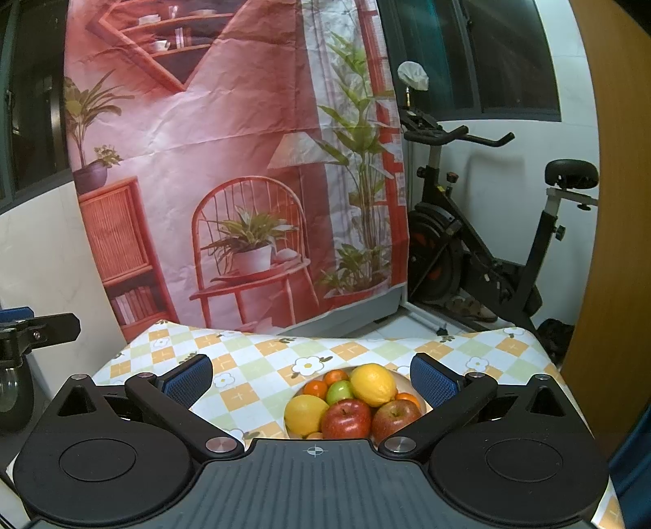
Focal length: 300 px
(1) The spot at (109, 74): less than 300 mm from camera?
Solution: nope
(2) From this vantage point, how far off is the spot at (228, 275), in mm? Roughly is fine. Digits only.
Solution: 1029
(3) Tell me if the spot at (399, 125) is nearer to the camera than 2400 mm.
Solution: yep
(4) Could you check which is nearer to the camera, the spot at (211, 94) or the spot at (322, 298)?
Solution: spot at (211, 94)
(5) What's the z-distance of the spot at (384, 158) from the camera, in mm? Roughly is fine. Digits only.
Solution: 1175
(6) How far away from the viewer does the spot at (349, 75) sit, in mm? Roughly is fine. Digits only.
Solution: 985
